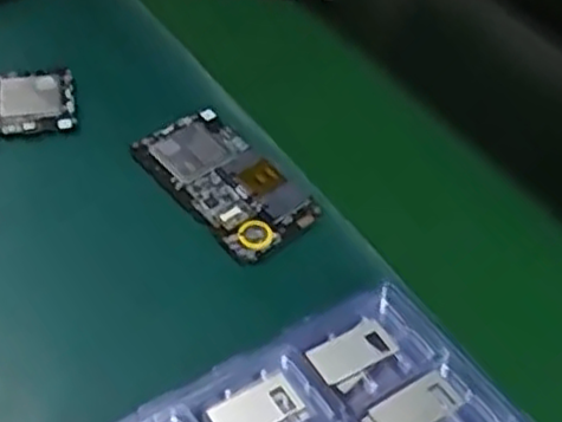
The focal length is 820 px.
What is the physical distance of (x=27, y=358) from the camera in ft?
1.418

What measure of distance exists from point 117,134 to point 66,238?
0.310 feet

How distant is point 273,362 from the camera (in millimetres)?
410

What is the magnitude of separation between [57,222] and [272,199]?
0.135m

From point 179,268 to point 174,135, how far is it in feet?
0.359

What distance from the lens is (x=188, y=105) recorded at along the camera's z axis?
1.876 feet

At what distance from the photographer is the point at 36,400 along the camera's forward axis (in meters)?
0.416

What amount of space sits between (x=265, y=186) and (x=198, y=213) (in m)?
0.047

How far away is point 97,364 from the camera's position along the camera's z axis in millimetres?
437

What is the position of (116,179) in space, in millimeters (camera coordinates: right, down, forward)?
(-107, -21, 526)

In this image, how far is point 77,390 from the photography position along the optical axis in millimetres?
425

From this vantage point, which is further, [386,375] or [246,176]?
[246,176]

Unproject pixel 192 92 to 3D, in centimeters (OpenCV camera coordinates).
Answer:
(-6.3, -8.3, 57.8)

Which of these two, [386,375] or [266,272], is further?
[266,272]

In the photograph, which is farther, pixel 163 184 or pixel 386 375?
pixel 163 184

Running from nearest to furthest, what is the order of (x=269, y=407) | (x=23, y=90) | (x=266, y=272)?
1. (x=269, y=407)
2. (x=266, y=272)
3. (x=23, y=90)

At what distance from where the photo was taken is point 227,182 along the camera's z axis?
525mm

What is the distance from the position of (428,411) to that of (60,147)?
0.986ft

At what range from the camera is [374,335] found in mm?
425

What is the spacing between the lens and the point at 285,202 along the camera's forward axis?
0.515 meters

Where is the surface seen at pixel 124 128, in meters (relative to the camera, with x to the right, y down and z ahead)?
(-0.107, -0.057, 0.556)

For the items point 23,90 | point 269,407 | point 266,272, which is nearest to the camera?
point 269,407
